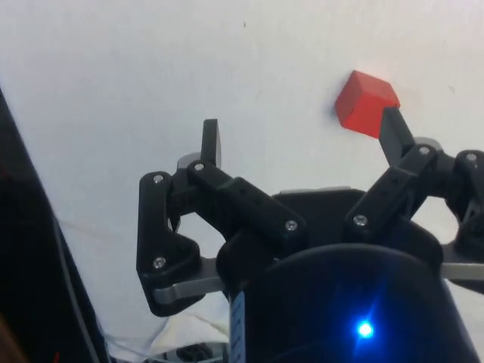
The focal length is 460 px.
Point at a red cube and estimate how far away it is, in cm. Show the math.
Position in the image: (365, 94)
Edge pixels: (353, 130), (381, 79)
Span in pixels = sqrt((381 - 353)^2 + (130 - 79)^2) = 58 px
True span: about 6.7 cm
Distance from the camera = focal length * true span / span in pixels = 460 * 6.7 / 58 = 53.1 cm
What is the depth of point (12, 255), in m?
1.738
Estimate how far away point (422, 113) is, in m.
0.571
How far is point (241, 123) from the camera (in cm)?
57.8
